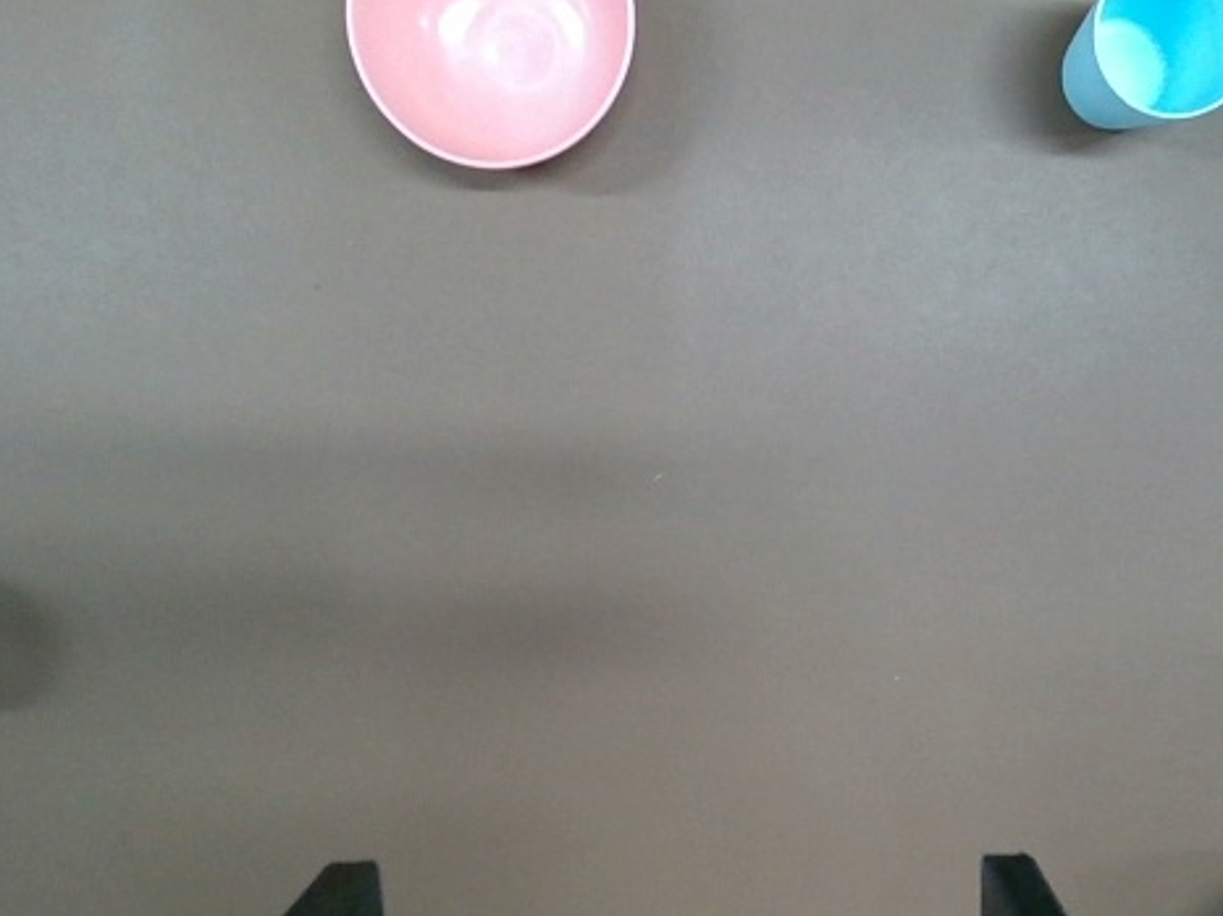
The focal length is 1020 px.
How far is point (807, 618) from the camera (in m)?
0.579
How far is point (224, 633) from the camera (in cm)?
58.0
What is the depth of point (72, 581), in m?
0.574
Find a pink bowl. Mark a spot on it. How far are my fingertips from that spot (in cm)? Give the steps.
Where the fingertips would meet: pixel (687, 870), depth ≈ 16.4 cm
Pink bowl: pixel (489, 14), depth ≈ 51.0 cm
Ahead = object depth - fingertip depth = 51.0 - 16.4 = 34.6 cm
Right of the fingertips ≈ -12.3 cm
Down from the fingertips ≈ -30.5 cm
Distance = √(ahead² + right² + down²) = √(34.6² + (-12.3)² + (-30.5)²) = 47.7 cm
